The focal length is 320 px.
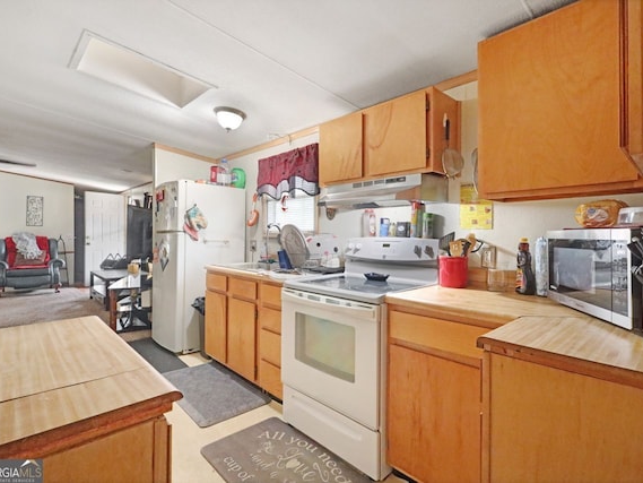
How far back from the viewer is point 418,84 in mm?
2072

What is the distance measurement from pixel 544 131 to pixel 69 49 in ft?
9.01

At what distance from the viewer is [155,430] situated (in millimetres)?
708

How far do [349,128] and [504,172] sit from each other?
1.10 metres

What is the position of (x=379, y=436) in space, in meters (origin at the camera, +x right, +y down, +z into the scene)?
(0.28, 0.94, 1.53)

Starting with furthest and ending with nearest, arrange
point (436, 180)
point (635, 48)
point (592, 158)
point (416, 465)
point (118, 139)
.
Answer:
point (118, 139) → point (436, 180) → point (416, 465) → point (592, 158) → point (635, 48)

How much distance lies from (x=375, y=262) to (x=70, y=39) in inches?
92.1

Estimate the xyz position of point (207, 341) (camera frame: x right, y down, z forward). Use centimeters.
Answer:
(-107, 94, 305)

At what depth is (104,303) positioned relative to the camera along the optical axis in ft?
17.7

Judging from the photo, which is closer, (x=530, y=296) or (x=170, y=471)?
(x=170, y=471)

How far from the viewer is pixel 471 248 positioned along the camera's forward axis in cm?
188

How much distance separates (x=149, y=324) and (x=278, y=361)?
8.95 feet

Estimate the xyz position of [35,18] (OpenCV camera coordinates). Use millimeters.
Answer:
(-1562, -1220, 1812)

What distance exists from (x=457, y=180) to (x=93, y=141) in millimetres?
4341

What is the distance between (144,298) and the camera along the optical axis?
403cm

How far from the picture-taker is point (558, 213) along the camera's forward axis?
1617 millimetres

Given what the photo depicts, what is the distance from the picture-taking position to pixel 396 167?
196 centimetres

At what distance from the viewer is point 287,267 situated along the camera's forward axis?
9.14 ft

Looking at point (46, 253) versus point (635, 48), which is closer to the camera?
point (635, 48)

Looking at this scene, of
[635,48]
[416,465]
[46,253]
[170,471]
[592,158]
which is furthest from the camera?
[46,253]

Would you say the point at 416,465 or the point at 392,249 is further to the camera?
the point at 392,249

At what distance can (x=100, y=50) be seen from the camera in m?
2.34

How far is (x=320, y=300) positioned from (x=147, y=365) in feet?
3.23
